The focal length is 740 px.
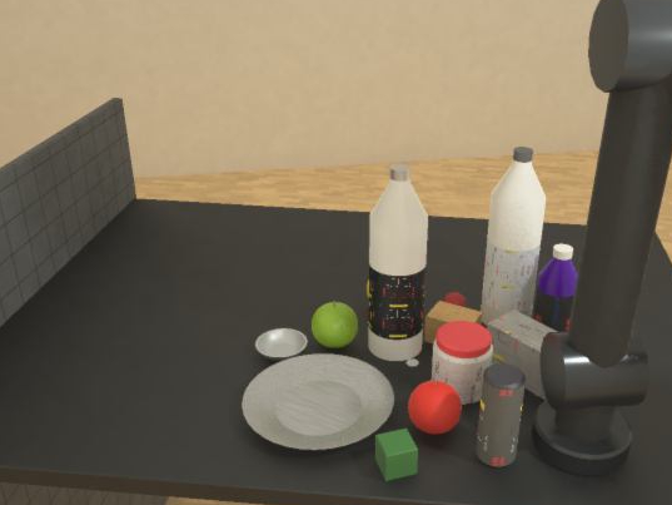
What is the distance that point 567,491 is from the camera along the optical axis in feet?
3.010

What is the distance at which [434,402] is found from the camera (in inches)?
38.83

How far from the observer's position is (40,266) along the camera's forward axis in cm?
140.1

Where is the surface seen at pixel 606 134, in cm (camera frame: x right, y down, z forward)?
(29.2, -12.7, 77.7)

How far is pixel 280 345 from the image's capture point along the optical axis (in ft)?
3.992

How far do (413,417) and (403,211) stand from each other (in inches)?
11.54

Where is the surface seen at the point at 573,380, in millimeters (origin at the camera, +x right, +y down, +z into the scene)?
(292, 157, 887)

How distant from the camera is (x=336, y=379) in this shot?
1.129 m

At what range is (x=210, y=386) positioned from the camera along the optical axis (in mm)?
1130

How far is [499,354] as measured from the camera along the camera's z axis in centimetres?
112.7

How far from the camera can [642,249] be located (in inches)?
32.00

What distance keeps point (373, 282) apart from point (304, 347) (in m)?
0.156

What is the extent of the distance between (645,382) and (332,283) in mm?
649

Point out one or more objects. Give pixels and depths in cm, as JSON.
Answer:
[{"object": "bottle", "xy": [556, 290], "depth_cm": 114.0}, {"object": "plate", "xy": [318, 401], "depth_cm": 108.5}]
